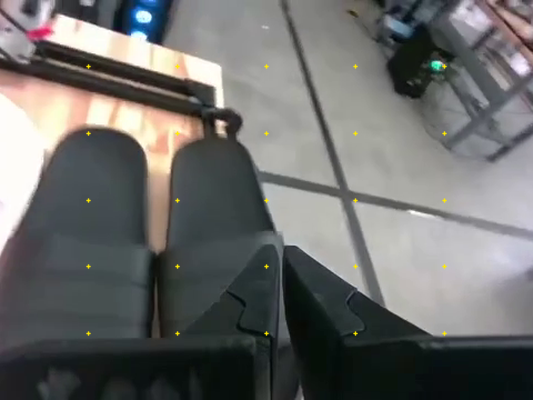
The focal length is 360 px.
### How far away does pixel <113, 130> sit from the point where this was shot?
about 0.315 meters

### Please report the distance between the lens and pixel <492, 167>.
about 3.232 meters

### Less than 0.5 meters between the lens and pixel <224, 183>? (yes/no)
yes

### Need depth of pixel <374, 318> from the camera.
about 0.064 meters

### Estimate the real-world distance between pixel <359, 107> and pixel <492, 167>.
about 1.391 meters

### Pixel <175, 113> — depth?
about 0.628 meters

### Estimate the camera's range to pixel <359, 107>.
about 2.855 meters

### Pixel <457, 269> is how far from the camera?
about 2.202 meters

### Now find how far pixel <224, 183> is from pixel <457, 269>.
about 2.275 meters

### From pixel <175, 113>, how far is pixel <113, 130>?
about 0.327 meters

